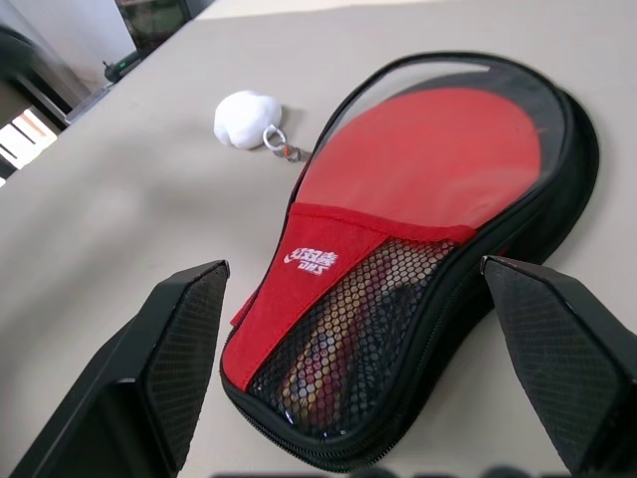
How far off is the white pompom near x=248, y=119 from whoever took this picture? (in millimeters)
The depth is 335 mm.
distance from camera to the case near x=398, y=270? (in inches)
That's 6.7 in.
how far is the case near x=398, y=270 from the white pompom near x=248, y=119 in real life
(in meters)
About 0.222 m, straight-line.
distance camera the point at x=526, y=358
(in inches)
3.3 in from the camera.
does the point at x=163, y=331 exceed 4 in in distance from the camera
no
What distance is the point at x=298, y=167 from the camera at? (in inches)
Roughly 11.5 in.
